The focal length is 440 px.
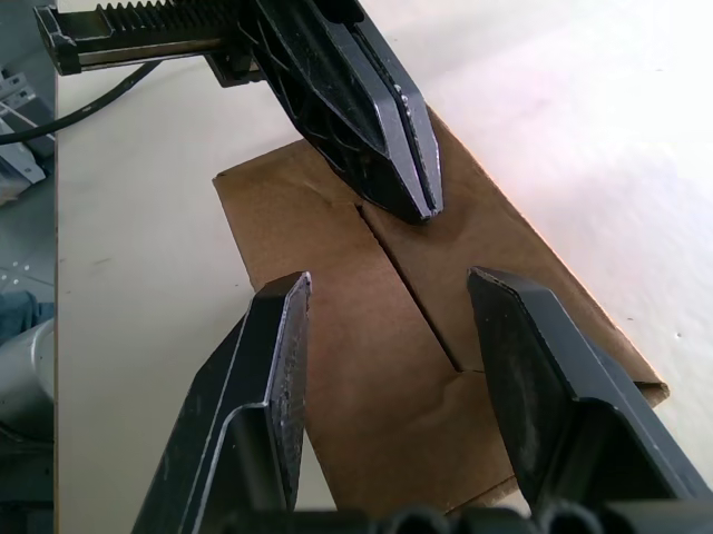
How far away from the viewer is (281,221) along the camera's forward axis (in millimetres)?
113

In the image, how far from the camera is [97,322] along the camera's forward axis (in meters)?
0.158

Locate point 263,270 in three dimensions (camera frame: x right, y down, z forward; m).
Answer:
(-0.025, 0.000, 0.109)

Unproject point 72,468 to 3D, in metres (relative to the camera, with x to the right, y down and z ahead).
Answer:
(-0.089, 0.061, 0.133)

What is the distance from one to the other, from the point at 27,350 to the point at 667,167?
1.158 ft

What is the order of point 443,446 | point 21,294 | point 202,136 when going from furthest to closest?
1. point 21,294
2. point 202,136
3. point 443,446

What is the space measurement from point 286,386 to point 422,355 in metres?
0.036

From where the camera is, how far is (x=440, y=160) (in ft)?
0.406

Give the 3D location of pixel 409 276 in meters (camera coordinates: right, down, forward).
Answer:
(0.012, 0.001, 0.110)

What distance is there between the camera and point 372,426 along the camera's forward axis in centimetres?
8.8

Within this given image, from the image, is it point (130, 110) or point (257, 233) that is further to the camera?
point (130, 110)

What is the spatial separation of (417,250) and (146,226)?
11.9 centimetres

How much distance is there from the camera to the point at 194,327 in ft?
0.493

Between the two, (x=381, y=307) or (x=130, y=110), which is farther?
(x=130, y=110)

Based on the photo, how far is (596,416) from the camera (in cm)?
6.0

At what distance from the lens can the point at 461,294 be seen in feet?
0.342

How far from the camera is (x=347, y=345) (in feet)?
0.327

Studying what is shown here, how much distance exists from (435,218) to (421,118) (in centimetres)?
2.6

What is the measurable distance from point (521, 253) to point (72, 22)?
0.122 metres

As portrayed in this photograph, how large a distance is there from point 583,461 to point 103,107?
25.1cm

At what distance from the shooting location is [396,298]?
4.17 inches

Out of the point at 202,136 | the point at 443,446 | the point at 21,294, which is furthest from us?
the point at 21,294

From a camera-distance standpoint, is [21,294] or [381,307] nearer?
[381,307]
